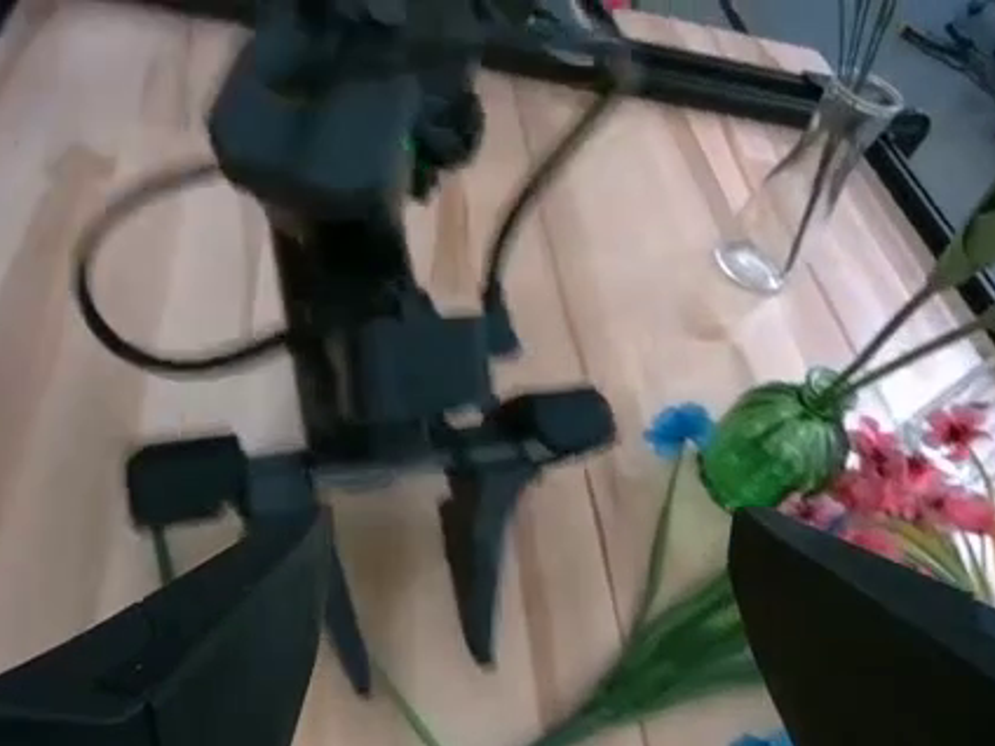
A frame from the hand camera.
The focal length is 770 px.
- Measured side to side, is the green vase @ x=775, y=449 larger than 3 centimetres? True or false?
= true
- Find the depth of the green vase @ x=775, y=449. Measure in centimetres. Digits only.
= 37.7
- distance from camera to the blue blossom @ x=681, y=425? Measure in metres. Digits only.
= 0.399
